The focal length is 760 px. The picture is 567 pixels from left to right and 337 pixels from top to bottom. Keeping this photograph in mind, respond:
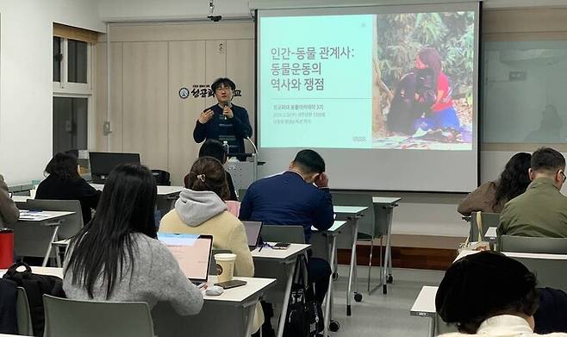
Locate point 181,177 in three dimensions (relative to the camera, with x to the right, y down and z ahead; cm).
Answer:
(-121, 11, 906)

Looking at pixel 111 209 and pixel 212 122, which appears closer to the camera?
pixel 111 209

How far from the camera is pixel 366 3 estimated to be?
800 cm

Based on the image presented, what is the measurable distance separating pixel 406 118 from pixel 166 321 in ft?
16.7

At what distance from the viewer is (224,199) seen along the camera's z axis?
13.8ft

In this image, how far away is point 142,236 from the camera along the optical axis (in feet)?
9.00

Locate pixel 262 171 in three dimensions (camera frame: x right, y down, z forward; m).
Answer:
(-0.23, 0.04, 8.45)

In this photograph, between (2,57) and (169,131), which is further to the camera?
(169,131)

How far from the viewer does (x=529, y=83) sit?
308 inches

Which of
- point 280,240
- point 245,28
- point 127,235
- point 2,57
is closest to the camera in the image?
point 127,235

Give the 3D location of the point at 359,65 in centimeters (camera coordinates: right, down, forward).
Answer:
(81, -108, 807)

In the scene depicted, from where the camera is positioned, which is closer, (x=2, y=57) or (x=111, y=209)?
(x=111, y=209)

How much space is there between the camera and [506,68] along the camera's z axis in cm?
787

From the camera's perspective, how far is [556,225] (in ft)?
13.2

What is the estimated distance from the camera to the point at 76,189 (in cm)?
598

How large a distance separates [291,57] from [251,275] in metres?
4.89

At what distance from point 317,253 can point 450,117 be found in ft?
10.3

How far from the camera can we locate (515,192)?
4.89m

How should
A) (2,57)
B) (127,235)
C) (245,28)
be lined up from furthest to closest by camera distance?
(245,28), (2,57), (127,235)

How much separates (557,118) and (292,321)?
458 cm

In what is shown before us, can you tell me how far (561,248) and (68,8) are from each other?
6.26 m

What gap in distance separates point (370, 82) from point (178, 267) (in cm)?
558

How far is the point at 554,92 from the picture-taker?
7.75 m
